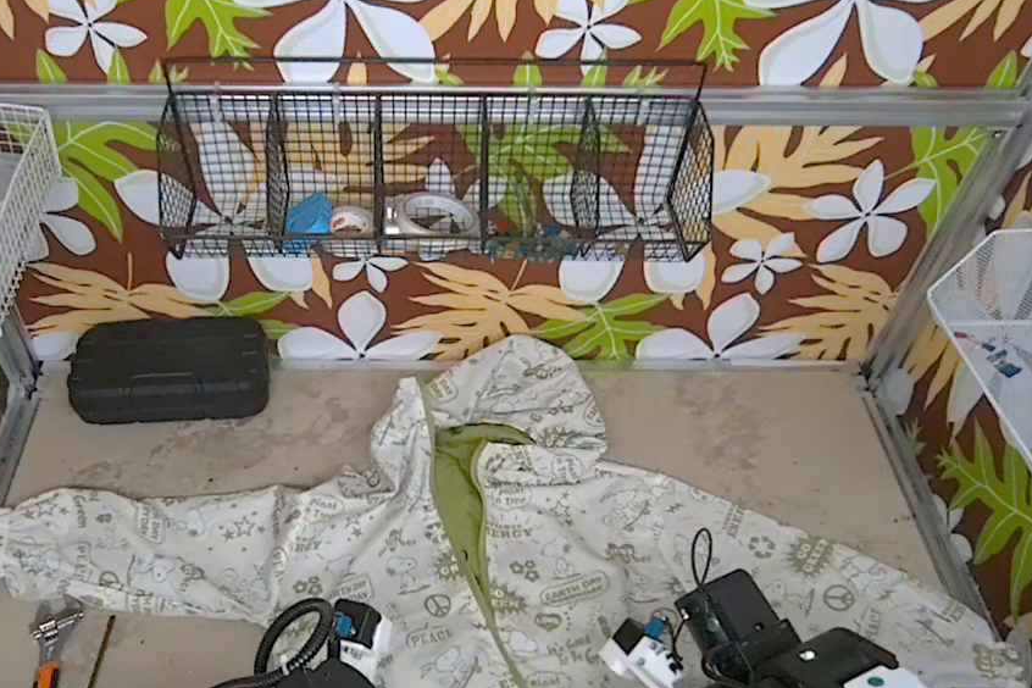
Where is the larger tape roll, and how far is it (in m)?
(455, 215), 0.995 m
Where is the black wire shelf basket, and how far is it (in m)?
(306, 156), 0.977 m
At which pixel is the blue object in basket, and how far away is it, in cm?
(315, 215), 94.4 cm
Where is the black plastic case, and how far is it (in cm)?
(121, 370), 116.1 cm
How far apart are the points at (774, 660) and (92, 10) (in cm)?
86.2
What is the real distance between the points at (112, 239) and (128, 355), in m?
0.151
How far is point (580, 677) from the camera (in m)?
0.931
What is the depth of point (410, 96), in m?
0.930
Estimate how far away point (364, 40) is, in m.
0.916
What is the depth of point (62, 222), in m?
1.091
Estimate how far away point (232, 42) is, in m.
0.917
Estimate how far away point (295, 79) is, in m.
0.946
